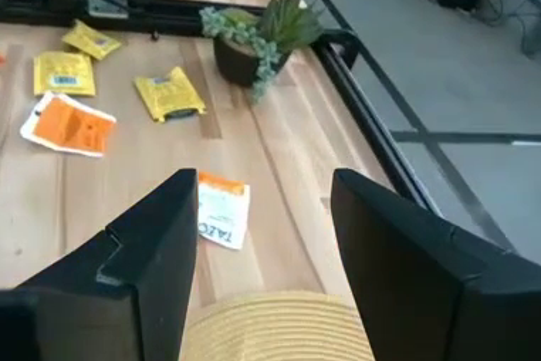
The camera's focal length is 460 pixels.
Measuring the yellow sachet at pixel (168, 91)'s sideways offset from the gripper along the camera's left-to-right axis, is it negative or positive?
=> negative
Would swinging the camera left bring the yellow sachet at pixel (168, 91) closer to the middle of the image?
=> yes
